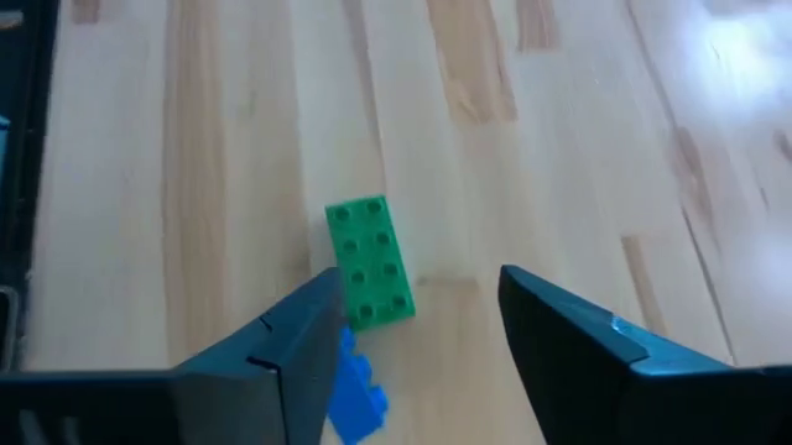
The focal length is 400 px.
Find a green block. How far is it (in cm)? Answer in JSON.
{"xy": [380, 304], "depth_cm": 18.7}
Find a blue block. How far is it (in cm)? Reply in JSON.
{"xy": [359, 402], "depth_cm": 16.6}
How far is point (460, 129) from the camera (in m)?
0.239
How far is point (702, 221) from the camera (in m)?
0.234
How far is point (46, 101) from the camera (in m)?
0.223
